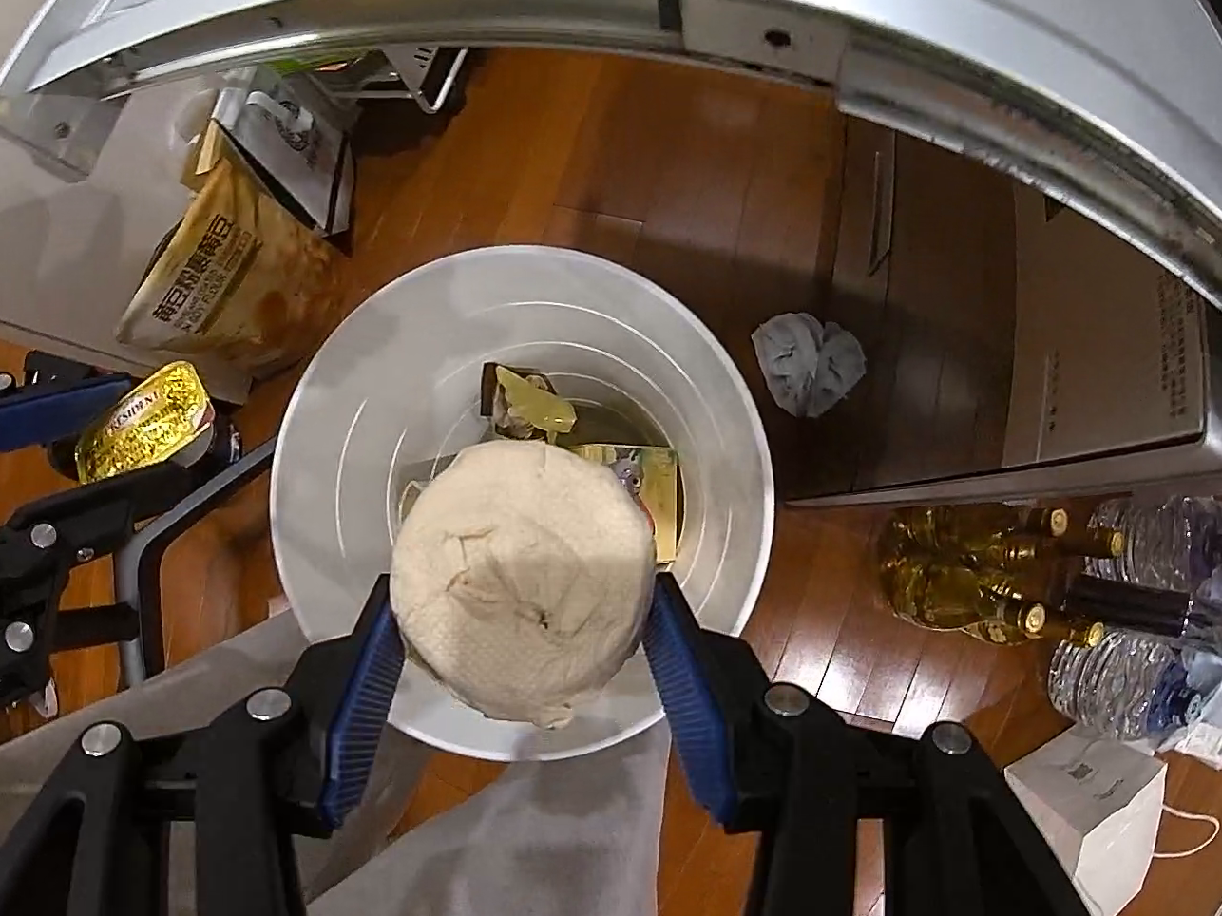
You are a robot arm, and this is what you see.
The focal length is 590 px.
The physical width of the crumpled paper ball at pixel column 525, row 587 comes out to 51 mm.
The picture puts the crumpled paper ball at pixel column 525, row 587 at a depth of 101 mm.
